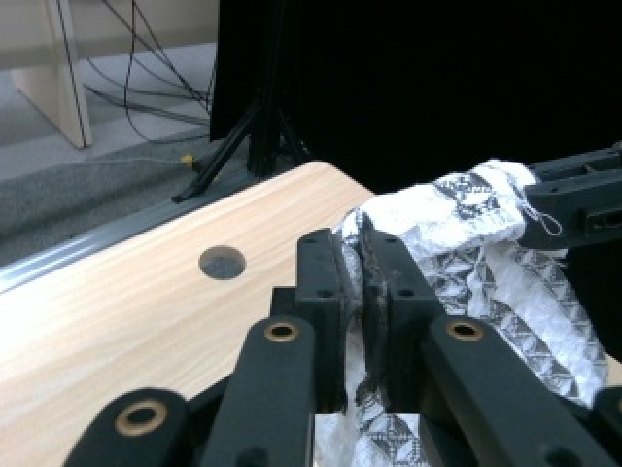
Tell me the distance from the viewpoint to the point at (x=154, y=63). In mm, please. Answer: 2072
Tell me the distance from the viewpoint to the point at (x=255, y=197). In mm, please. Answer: 542
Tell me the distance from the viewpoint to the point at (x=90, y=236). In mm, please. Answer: 1245
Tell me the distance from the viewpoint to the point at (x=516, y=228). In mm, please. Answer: 142
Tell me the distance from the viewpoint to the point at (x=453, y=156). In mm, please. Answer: 1152
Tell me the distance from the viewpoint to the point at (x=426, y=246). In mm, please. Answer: 108
